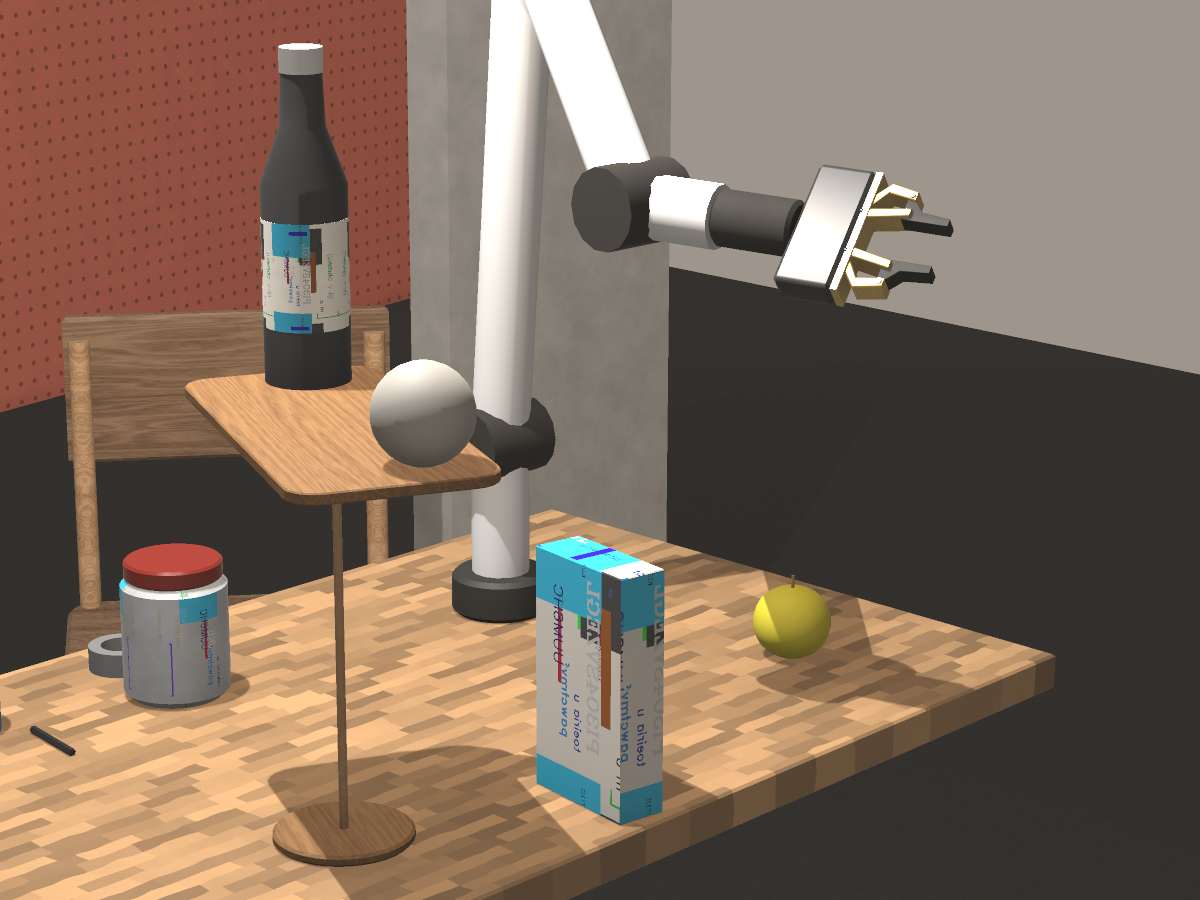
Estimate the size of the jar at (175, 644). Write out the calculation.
Physical size ≈ 12.8 cm
Edges: (171, 544), (178, 708)
Size in pixels = √((178 − 171)² + (708 − 544)²) = 164 px
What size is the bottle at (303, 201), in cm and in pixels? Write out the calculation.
Physical size ≈ 23.5 cm
Edges: (299, 43), (308, 389)
Size in pixels = √((308 − 299)² + (389 − 43)²) = 346 px
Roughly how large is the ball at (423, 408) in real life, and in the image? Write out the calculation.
Physical size ≈ 6.6 cm
Edges: (423, 360), (423, 467)
Size in pixels = 467 − 360 = 107 px
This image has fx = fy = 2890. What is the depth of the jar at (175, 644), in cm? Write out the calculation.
Depth = focal length × physical size ÷ size in pixels = 2890 × 12.8 ÷ 164 = 225.6 cm
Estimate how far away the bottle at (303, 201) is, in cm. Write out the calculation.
Depth = focal length × physical size ÷ size in pixels = 2890 × 23.5 ÷ 346 = 196.3 cm
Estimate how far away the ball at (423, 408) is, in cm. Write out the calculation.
Depth = focal length × physical size ÷ size in pixels = 2890 × 6.6 ÷ 107 = 178.3 cm
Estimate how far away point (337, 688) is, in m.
1.943
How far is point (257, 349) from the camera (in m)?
3.760
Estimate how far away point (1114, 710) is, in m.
4.740
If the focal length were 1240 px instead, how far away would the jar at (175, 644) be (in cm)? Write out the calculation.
Depth = focal length × physical size ÷ size in pixels = 1240 × 12.8 ÷ 164 = 96.8 cm
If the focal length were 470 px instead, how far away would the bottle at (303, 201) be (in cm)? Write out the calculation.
Depth = focal length × physical size ÷ size in pixels = 470 × 23.5 ÷ 346 = 31.9 cm
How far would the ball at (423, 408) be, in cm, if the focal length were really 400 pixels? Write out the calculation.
Depth = focal length × physical size ÷ size in pixels = 400 × 6.6 ÷ 107 = 24.7 cm
